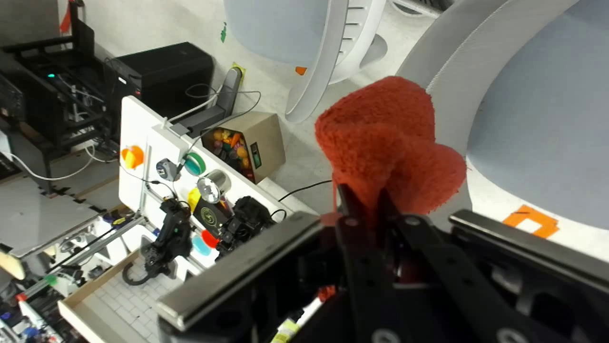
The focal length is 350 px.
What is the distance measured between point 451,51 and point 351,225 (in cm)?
34.5

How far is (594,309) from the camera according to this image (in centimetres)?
8.8

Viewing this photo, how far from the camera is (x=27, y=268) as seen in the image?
177.7cm

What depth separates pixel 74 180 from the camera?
2.203 m

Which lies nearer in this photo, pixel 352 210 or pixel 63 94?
pixel 352 210

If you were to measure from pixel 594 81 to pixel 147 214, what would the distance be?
5.046 feet

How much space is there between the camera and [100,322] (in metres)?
1.539

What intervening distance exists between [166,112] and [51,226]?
0.929 meters

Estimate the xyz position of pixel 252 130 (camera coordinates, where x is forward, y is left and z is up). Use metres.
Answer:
(1.605, 0.235, 0.187)

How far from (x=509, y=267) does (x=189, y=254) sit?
1.515 m

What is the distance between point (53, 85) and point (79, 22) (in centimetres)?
41.8

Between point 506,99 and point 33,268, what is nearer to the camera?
point 506,99

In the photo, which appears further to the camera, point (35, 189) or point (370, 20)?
point (35, 189)

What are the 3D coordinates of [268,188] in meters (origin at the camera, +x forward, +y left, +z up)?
(1.957, 0.201, -0.098)

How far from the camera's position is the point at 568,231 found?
1.323 meters

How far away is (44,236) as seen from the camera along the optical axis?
1801 millimetres

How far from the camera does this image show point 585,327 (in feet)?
0.290

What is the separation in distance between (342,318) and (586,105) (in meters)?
0.842

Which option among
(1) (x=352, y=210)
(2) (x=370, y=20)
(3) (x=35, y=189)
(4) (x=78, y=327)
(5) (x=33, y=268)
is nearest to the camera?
(1) (x=352, y=210)

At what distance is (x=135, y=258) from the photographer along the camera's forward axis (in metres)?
1.775

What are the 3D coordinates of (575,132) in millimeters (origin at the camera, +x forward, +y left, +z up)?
(722, -562, 81)

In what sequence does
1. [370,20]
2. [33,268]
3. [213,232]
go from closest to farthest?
[370,20], [213,232], [33,268]

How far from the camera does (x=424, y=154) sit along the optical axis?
171 mm
